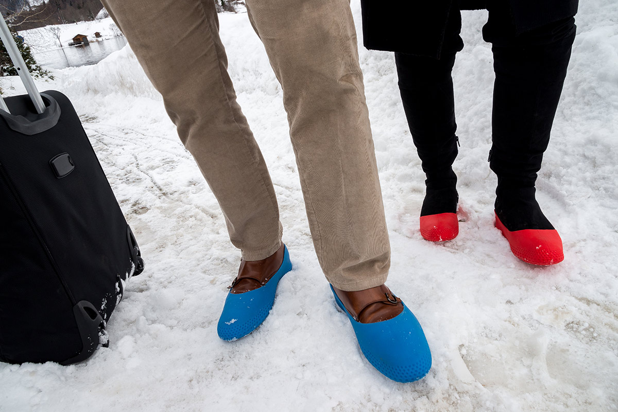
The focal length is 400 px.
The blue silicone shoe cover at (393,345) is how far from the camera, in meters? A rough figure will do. 0.62 m
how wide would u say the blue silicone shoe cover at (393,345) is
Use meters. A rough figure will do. 0.10 m
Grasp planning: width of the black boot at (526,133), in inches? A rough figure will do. 4 in
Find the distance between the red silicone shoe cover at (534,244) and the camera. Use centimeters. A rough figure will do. 76 cm
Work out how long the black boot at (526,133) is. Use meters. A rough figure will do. 0.43 m
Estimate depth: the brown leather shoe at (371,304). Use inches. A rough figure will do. 26 in
